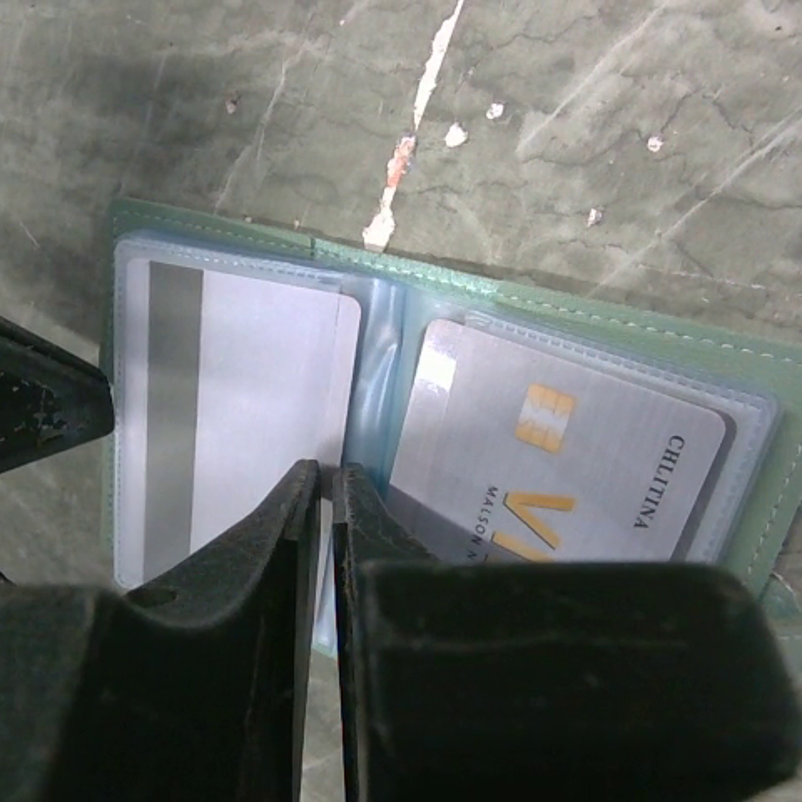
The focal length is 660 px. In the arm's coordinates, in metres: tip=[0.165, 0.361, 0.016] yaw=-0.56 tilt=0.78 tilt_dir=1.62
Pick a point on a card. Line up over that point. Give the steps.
Card: pixel (248, 401)
Spot straight below the gripper: (353, 461)
Gap right in the picture: about -0.021 m
Gap up in the picture: about 0.015 m
Picture right, in the arm's axes = (cos(yaw), sin(yaw)) = (cos(-0.56), sin(-0.56)) = (0.847, -0.531)
Picture up, in the arm's axes = (-sin(yaw), cos(yaw)) = (0.531, 0.847)
Move = gap right * picture right + gap up * picture up = -0.021 * (0.847, -0.531) + 0.015 * (0.531, 0.847) = (-0.010, 0.024) m
New position = tip + move = (0.165, 0.361) + (-0.010, 0.024) = (0.155, 0.385) m
Distance to move = sqrt((-0.010)^2 + 0.024^2) = 0.026 m
Already lined up (within 0.02 m)? 0.026 >= 0.02, so no
